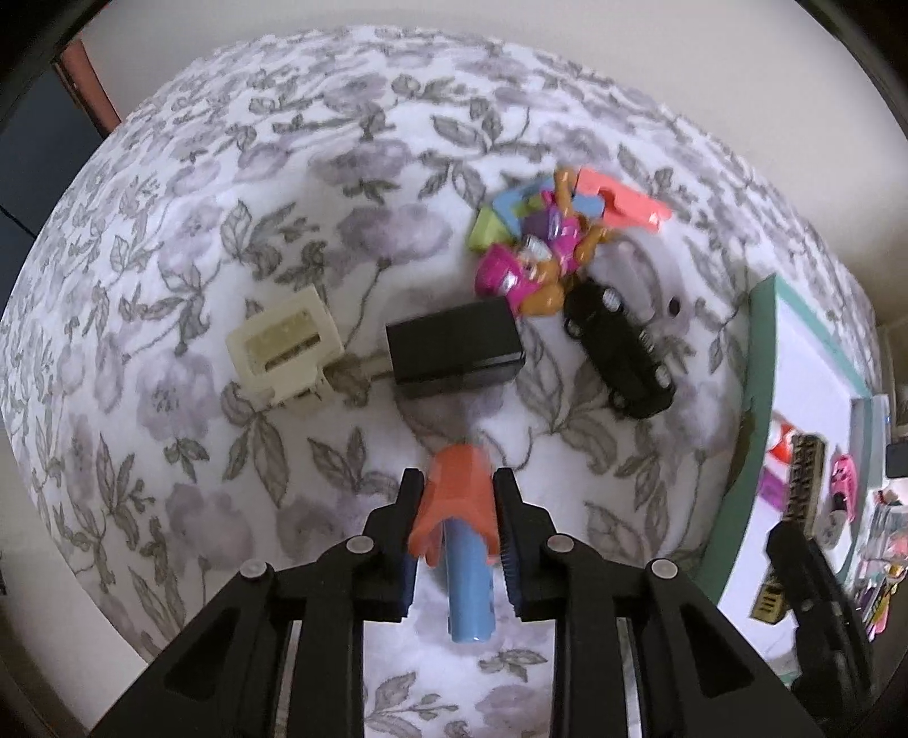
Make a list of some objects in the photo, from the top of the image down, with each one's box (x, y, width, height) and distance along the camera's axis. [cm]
1. red plastic piece: [575, 167, 97, 65]; 17.4 cm
2. colorful plastic toy: [491, 177, 114, 62]; 17.2 cm
3. pink toy: [521, 191, 62, 85]; 15.0 cm
4. colorful plastic toy: [521, 191, 85, 86]; 14.3 cm
5. colorful plastic toy: [467, 206, 46, 47]; 17.2 cm
6. colorful plastic toy: [474, 240, 90, 76]; 14.3 cm
7. pink toy: [474, 244, 68, 71]; 14.3 cm
8. black toy car: [563, 280, 112, 139]; 14.6 cm
9. cream plastic part: [226, 286, 118, 128]; 15.4 cm
10. black box: [386, 297, 139, 101]; 13.1 cm
11. red plastic piece: [408, 444, 92, 123]; 9.9 cm

